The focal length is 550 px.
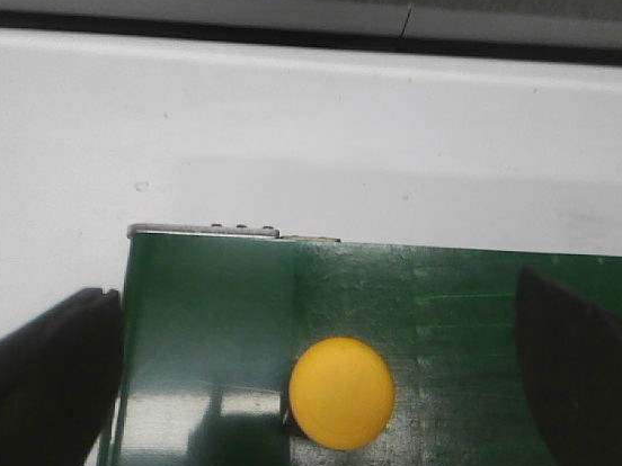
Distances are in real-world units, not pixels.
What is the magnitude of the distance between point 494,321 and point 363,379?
0.11 m

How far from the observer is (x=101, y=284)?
34.9 centimetres

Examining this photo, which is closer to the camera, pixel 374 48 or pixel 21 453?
pixel 21 453

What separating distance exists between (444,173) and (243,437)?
22.1cm

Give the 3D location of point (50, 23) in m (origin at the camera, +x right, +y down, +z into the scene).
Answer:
(-0.190, -0.153, 0.401)

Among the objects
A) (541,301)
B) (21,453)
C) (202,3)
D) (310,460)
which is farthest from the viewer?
(202,3)

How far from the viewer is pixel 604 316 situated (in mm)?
95

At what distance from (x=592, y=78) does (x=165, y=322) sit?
0.36 metres

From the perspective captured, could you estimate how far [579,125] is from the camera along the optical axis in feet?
1.34

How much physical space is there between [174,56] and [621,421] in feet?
1.26

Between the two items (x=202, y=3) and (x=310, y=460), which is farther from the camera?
(x=202, y=3)

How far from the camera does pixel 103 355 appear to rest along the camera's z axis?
0.11m

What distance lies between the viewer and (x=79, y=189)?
0.37m

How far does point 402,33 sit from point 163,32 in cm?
17.8

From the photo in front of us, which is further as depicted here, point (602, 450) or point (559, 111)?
point (559, 111)

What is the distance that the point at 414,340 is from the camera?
28.4 centimetres

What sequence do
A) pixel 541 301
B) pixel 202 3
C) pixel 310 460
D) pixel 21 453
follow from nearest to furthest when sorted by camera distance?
pixel 21 453 → pixel 541 301 → pixel 310 460 → pixel 202 3

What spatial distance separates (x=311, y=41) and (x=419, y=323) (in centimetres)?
23.8

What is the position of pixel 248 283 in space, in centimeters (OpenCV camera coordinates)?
(-3.2, 2.6, 28.8)

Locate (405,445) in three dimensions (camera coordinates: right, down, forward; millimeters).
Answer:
(44, 99, 268)

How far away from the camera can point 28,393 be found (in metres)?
0.08

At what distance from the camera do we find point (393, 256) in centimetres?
29.6

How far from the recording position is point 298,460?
0.26 m
